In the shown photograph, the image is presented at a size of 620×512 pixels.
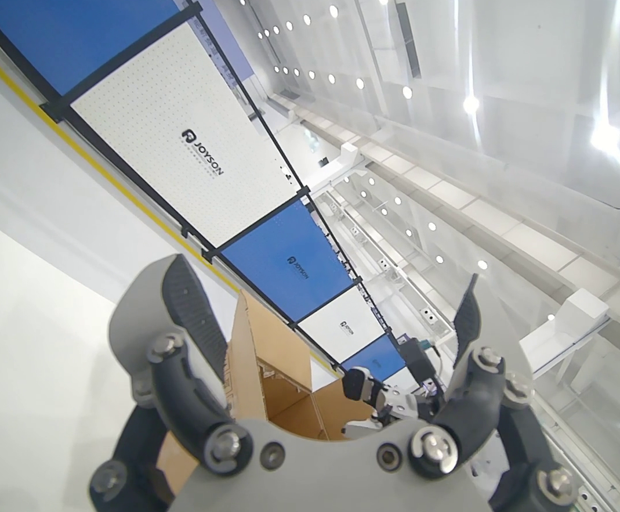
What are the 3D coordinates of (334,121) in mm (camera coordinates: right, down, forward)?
(1178, -6369, 13037)

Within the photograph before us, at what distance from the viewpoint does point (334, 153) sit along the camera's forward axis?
12.650 m

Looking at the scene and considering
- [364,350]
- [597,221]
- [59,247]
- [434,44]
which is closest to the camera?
[59,247]

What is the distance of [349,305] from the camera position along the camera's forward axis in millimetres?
3747

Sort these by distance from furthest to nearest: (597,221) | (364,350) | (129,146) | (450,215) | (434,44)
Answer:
1. (450,215)
2. (434,44)
3. (597,221)
4. (364,350)
5. (129,146)

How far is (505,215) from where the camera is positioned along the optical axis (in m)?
7.822

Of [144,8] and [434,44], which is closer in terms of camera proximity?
[144,8]

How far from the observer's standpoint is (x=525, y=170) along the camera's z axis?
7300 mm

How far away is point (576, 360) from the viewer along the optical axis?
745.1cm

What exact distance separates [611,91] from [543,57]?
1.661 meters

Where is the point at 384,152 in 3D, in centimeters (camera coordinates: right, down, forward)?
(310.8, -431.4, 1144.1)

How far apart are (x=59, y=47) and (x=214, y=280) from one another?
1.913 metres

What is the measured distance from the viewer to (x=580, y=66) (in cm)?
508.3

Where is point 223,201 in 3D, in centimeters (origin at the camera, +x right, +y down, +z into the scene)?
(-77.8, -49.3, 254.4)

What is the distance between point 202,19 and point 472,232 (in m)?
9.169

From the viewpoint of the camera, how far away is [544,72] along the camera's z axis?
5760 mm

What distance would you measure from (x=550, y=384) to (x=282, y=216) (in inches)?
446.30

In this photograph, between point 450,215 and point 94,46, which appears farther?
point 450,215

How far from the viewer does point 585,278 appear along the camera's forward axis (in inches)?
231.57

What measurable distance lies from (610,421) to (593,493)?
85.63 inches

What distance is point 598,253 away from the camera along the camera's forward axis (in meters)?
6.216

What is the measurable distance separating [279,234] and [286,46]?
44.691 feet

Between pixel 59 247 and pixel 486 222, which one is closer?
pixel 59 247
